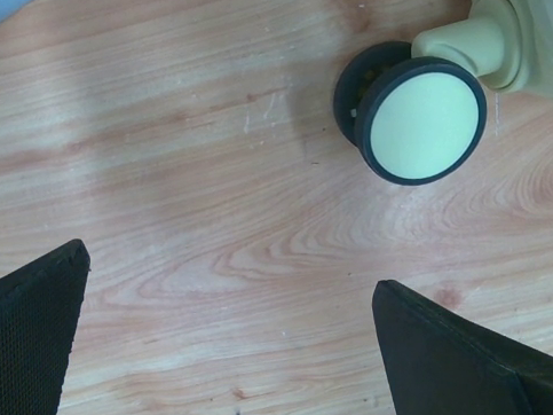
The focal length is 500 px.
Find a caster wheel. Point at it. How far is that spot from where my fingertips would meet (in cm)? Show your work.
Where the fingertips would meet: at (229, 281), depth ≈ 14.9 cm
Caster wheel: at (420, 122), depth ≈ 20.4 cm
Forward = object depth − fingertip depth = 20.4 − 14.9 = 5.5 cm
Right of the fingertips ≈ 7.9 cm
Down from the fingertips ≈ -5.9 cm
Total distance = √(forward² + right² + down²) = √(5.5² + 7.9² + (-5.9)²) = 11.3 cm
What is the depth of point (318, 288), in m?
0.276
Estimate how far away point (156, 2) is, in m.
0.237
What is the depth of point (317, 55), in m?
0.246
